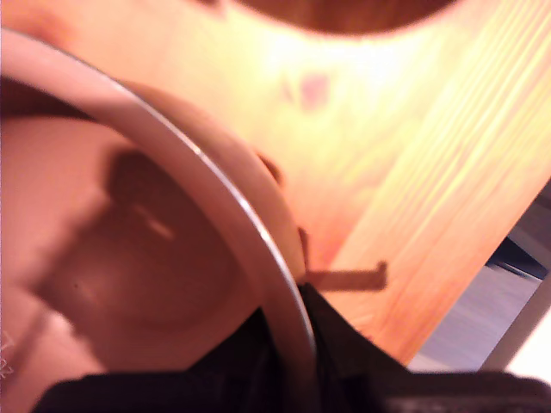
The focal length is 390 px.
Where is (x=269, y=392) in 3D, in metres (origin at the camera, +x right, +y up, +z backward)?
(-0.002, -0.044, -0.093)

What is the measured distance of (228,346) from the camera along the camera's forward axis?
0.296 feet

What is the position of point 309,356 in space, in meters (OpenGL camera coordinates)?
(0.008, -0.038, -0.098)

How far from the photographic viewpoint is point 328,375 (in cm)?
8.3

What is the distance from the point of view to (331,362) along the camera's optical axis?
0.08 metres

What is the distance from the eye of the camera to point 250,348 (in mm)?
88

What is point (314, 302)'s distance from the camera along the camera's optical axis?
0.11 meters

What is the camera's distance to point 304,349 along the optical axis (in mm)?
97

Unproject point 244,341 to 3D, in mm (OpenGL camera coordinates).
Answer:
(-8, -32, -92)

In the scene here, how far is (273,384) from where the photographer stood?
96mm

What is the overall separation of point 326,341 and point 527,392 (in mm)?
45

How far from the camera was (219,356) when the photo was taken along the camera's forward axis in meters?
0.09

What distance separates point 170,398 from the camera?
0.05 metres
